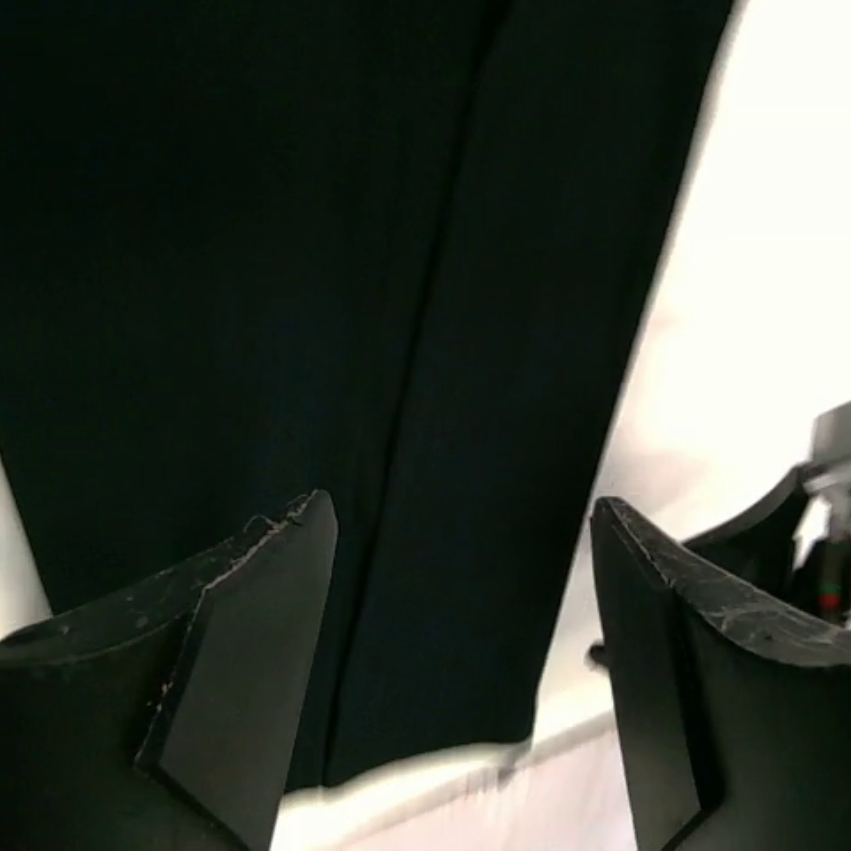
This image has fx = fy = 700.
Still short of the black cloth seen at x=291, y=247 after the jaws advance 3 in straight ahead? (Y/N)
Y
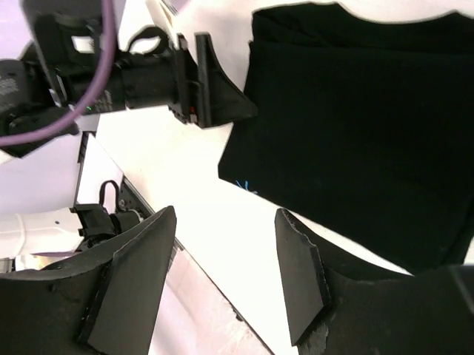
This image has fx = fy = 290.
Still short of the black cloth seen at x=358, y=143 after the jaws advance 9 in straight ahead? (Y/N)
N
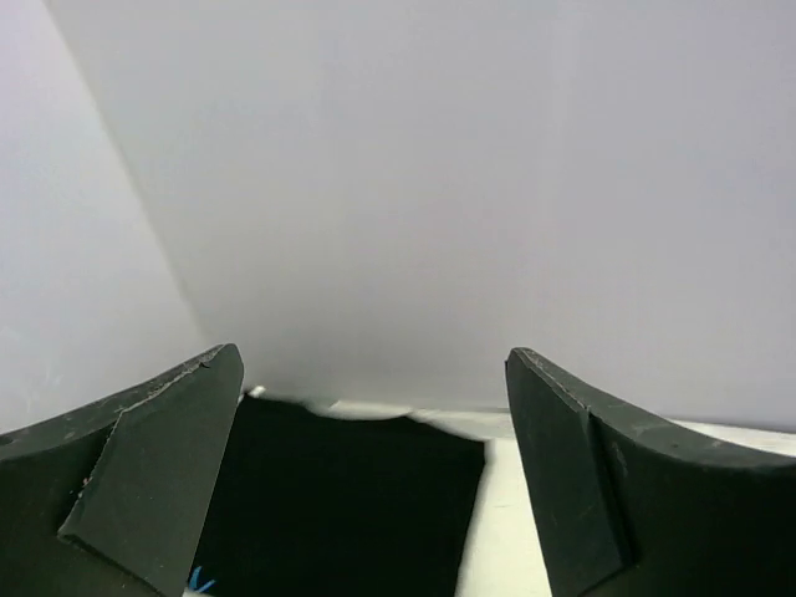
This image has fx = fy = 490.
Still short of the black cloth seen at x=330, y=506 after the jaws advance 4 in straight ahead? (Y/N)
N
